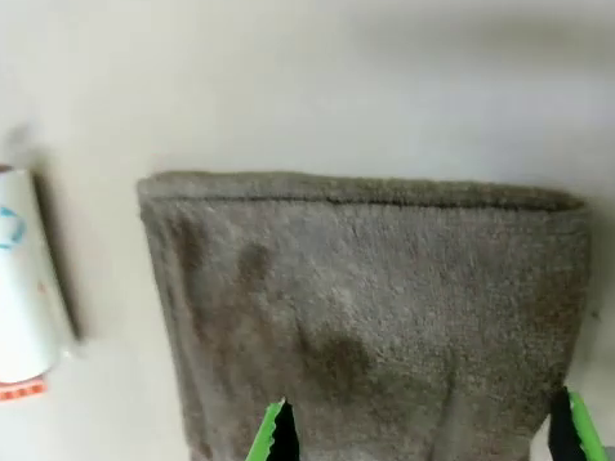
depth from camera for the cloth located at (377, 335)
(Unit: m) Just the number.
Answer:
0.153
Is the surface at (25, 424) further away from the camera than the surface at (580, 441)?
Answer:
Yes
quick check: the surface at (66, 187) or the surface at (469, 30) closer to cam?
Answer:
surface at (469, 30)
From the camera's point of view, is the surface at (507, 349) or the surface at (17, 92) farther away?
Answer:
surface at (17, 92)
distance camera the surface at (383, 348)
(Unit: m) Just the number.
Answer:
0.153
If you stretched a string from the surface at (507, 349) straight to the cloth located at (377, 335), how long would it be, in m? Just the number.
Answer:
0.043
